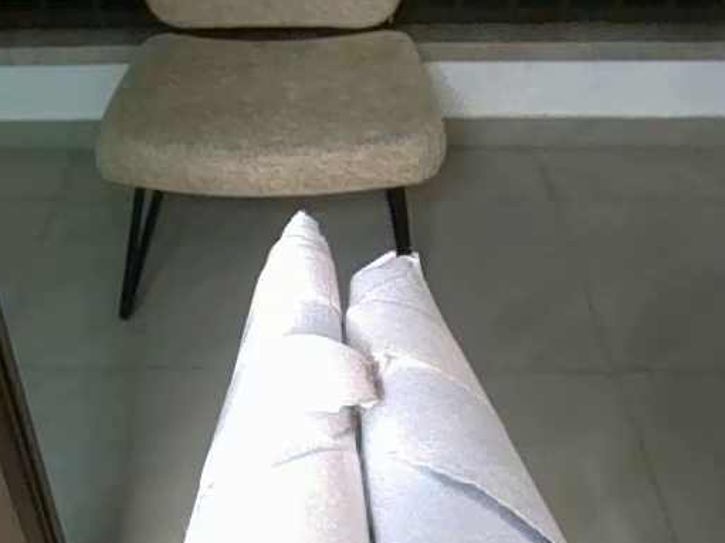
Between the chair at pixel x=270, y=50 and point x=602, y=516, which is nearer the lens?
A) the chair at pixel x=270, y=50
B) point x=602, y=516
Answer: B)
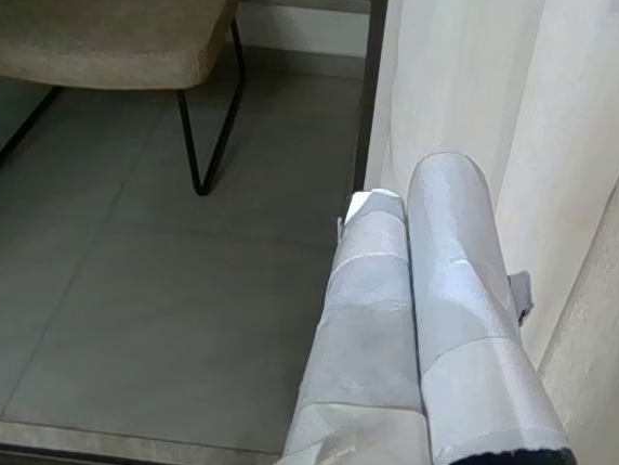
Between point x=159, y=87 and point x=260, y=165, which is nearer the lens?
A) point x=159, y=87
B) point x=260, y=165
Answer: A)
